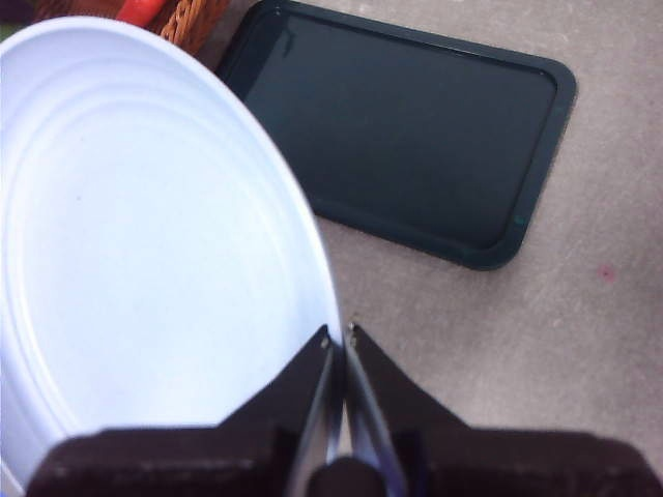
From the basket at 197,21 to the blue plate at 135,249 it is 25 cm.
From the surface at 402,353 to the tray at 404,129 it is 16 cm.
From the surface at 323,109 to the surface at 193,122 it is 23 cm.
From the surface at 530,252 to the surface at 341,413 it is 23 cm.
From the surface at 542,87 to the surface at 156,80 it is 28 cm.
Seen from the camera, the tray at 404,129 lies at a depth of 35 cm.
Looking at the basket at 197,21 and the blue plate at 135,249, the camera sits closer to the blue plate.
From the lens, the surface at 193,122 is about 15 cm away.
